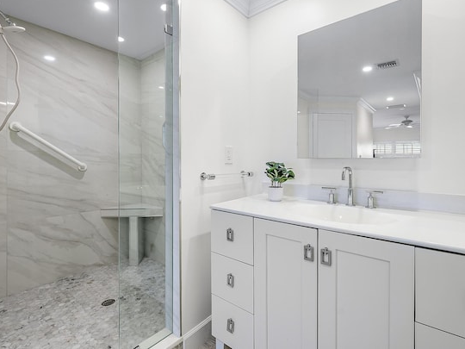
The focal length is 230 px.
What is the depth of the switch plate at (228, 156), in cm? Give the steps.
Opposite edges: (228, 145), (228, 164)
True size ≈ 13.7 cm
Size in pixels = 164 − 145 = 19 px
Depth = focal length × true size / size in pixels = 230 × 13.7 / 19 = 165.8 cm
